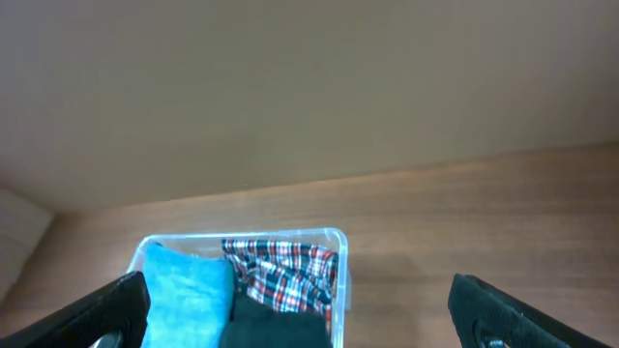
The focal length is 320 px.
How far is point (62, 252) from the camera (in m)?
0.83
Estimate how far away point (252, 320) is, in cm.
41.2
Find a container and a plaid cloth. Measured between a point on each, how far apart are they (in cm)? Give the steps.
Container: pixel (200, 245), depth ≈ 54.3 cm
Plaid cloth: pixel (284, 270), depth ≈ 46.2 cm
Difference across the image ≈ 15.3 cm
Depth difference = 54.3 − 46.2 = 8.1 cm
Straight-line distance = √(difference across the image² + depth difference²) = √(15.3² + 8.1²) = 17.3 cm
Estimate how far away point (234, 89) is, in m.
0.50
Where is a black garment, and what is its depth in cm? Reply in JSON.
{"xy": [261, 328], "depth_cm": 39.4}
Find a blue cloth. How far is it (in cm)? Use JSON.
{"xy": [190, 280], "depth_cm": 49.3}
